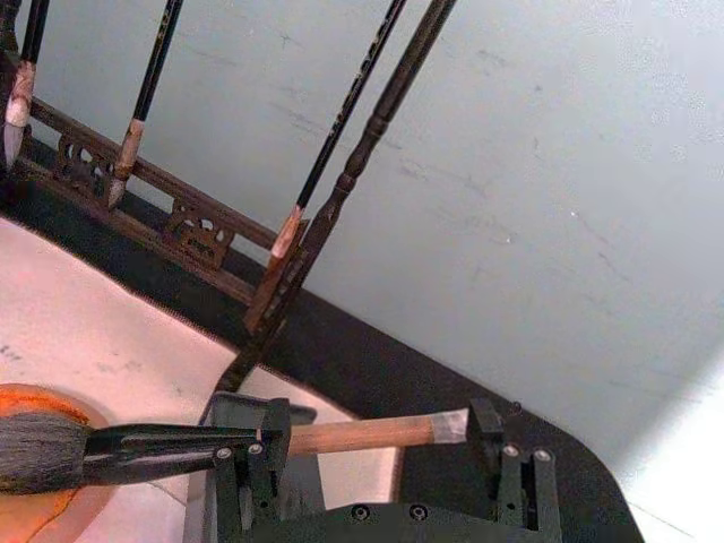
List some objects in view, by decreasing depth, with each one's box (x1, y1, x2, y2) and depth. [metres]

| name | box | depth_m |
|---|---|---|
| dark wooden brush rack | [0, 0, 455, 369] | 0.318 |
| white felt mat | [0, 217, 396, 542] | 0.296 |
| orange bowl | [0, 383, 114, 543] | 0.189 |
| dark gray rectangular object | [183, 393, 325, 543] | 0.188 |

